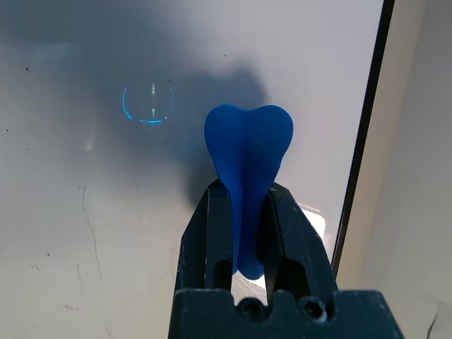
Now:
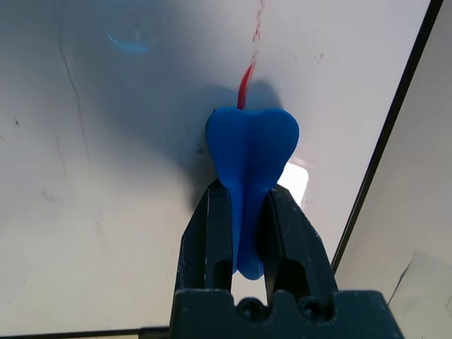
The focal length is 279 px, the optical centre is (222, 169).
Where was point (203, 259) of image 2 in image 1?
on the gripper
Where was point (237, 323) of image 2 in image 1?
on the gripper
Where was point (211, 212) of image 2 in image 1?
on the gripper
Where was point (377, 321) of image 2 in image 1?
on the gripper
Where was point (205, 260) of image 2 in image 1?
on the gripper
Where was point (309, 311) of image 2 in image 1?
on the gripper
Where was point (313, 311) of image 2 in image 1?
on the gripper
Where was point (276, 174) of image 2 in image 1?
on the gripper
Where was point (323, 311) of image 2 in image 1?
on the gripper
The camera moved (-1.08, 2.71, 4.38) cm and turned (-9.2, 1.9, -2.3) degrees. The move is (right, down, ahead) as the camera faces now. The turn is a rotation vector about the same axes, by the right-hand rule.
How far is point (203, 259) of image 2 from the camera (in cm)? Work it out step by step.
In image 1: it moves with the camera, so can't triangulate
Depth ≈ 7.7 cm
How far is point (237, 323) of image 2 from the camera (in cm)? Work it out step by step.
In image 1: it moves with the camera, so can't triangulate
Depth ≈ 5.6 cm
